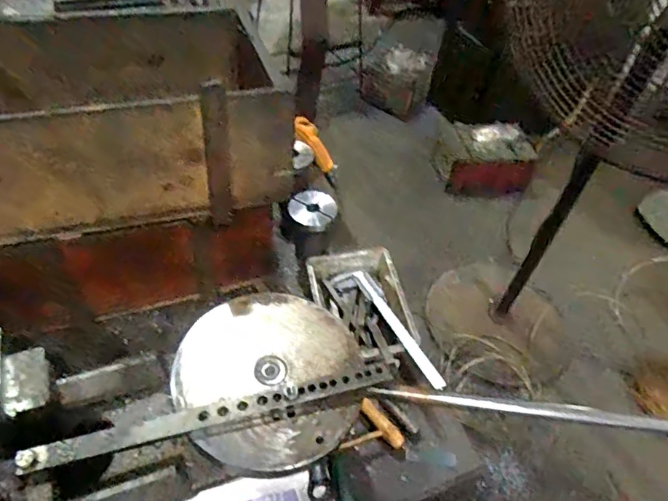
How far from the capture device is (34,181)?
0.51 metres

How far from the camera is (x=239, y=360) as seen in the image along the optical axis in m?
0.51

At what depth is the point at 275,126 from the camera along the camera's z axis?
555mm

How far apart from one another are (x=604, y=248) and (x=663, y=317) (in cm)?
28.7

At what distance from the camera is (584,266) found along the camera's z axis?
1749mm

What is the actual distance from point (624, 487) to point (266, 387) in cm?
150.1

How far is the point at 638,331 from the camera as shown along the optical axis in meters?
1.65

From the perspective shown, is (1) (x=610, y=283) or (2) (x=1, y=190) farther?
(1) (x=610, y=283)

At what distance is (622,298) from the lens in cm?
170.6

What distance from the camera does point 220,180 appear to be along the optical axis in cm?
56.6

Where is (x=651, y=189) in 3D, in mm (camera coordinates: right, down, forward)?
(1321, -253, 2084)

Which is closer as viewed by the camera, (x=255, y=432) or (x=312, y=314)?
(x=255, y=432)

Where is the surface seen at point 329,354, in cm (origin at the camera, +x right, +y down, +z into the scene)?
(-0.5, 11.0, 52.9)

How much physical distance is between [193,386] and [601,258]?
1.65 meters

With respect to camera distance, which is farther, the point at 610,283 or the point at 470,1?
the point at 470,1

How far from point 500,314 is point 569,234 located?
1.405ft

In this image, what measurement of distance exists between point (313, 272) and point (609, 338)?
4.428 feet

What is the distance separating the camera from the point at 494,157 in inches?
82.42

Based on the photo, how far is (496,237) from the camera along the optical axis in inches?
80.45

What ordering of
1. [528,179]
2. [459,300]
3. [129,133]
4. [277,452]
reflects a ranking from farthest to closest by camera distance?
[528,179]
[459,300]
[129,133]
[277,452]

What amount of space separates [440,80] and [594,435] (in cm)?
163.7

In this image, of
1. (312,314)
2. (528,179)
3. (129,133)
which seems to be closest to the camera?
(129,133)

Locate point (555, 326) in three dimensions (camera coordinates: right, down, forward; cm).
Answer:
(68.9, 23.7, 155.9)
